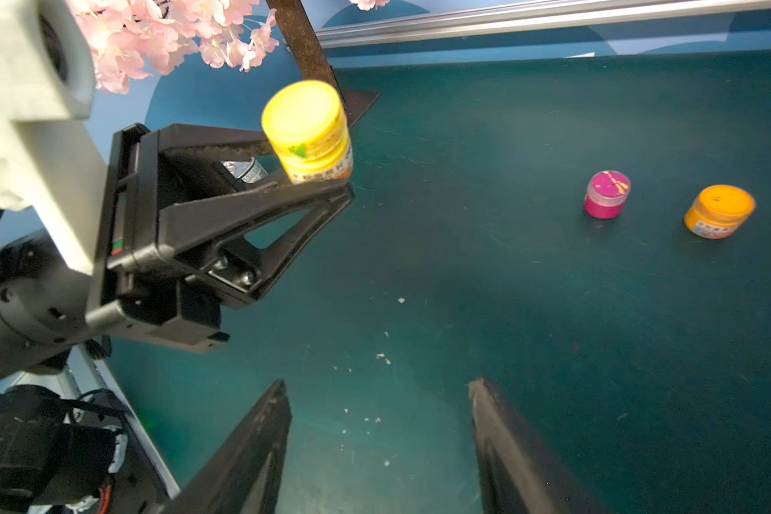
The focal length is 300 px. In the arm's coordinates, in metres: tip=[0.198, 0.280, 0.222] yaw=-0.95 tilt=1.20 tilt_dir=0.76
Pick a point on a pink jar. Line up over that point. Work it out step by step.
Pink jar: pixel (607, 194)
Going straight down, the gripper lands at: (461, 468)
Error right in the image: about 0.185 m
Error up in the image: about 0.202 m
Image right, in the arm's axes = (cos(yaw), sin(yaw)) = (cos(-0.95), sin(-0.95)) = (0.582, -0.813)
Image up, in the arm's axes = (-sin(yaw), cos(yaw)) = (0.813, 0.582)
Move = error right * image right + error up * image up = 0.185 * (0.582, -0.813) + 0.202 * (0.813, 0.582) = (0.272, -0.033) m
Goal = tip + move = (0.198, 0.280) + (0.272, -0.033) = (0.470, 0.247) m
Length of the move = sqrt(0.272^2 + (-0.033)^2) = 0.274 m
Already lined up (within 0.02 m)? 0.274 >= 0.02, so no
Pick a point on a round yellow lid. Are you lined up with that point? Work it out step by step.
Round yellow lid: pixel (300, 113)
Going straight down, the gripper lands at: (461, 468)
Error right in the image: about -0.015 m
Error up in the image: about 0.087 m
Image right, in the arm's axes = (cos(yaw), sin(yaw)) = (cos(-0.95), sin(-0.95)) = (0.582, -0.813)
Image up, in the arm's axes = (-sin(yaw), cos(yaw)) = (0.813, 0.582)
Move = error right * image right + error up * image up = -0.015 * (0.582, -0.813) + 0.087 * (0.813, 0.582) = (0.062, 0.063) m
Goal = tip + move = (0.198, 0.280) + (0.062, 0.063) = (0.260, 0.343) m
Length of the move = sqrt(0.062^2 + 0.063^2) = 0.088 m
Lined up (within 0.02 m)? 0.088 >= 0.02, so no
